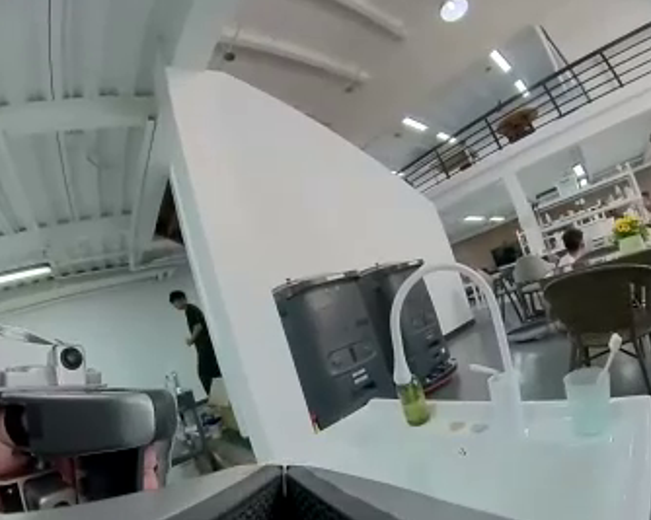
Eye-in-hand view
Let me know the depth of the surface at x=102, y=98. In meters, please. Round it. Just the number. 1.5
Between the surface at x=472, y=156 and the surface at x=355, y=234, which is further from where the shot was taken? surface at x=472, y=156
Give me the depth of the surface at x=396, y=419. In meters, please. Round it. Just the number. 0.7
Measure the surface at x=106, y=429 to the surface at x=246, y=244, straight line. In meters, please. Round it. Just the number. 1.2
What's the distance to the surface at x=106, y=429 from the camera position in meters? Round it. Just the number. 0.1
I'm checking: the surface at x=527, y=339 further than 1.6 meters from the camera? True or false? True.
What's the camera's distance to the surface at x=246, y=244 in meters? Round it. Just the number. 1.3
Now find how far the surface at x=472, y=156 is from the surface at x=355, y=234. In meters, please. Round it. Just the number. 4.3
